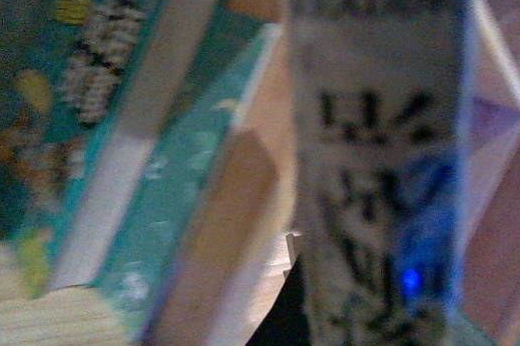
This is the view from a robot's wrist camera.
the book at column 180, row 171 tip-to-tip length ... 22.0 cm.
